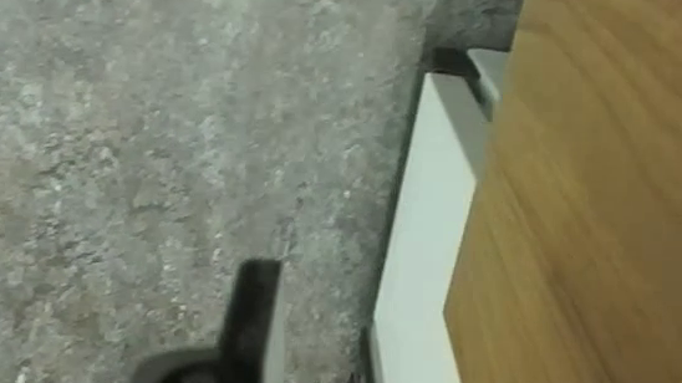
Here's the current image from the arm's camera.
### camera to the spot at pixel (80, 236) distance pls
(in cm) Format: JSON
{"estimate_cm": 107.2}

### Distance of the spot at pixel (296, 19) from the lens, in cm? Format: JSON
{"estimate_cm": 96.8}

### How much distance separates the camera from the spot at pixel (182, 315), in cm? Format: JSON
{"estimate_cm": 111.4}

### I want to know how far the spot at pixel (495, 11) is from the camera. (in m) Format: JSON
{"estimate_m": 0.964}

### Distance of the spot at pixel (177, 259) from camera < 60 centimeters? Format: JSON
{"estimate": false}

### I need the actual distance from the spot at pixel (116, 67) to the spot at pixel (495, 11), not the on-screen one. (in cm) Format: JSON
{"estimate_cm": 41.3}

